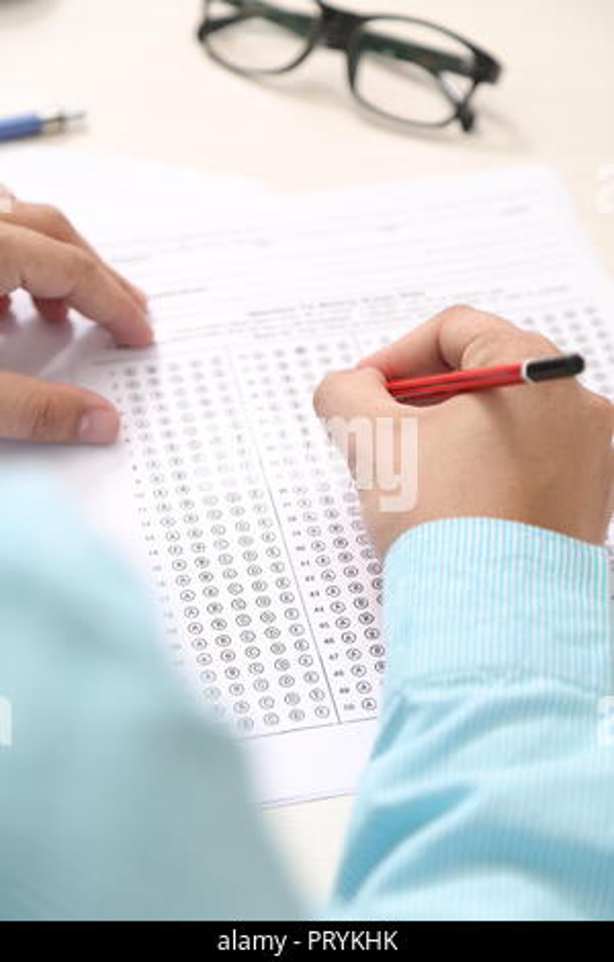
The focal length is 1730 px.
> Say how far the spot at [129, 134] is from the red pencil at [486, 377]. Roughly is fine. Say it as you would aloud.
two hundred ninety-five millimetres
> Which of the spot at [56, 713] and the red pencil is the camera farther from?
the red pencil
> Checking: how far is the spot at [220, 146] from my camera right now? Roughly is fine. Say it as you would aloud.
eight hundred sixty-eight millimetres
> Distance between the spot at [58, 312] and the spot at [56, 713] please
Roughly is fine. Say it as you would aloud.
three hundred sixty-eight millimetres
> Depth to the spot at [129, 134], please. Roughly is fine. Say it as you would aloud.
eight hundred seventy-two millimetres
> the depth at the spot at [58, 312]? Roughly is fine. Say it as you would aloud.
seven hundred sixty-seven millimetres
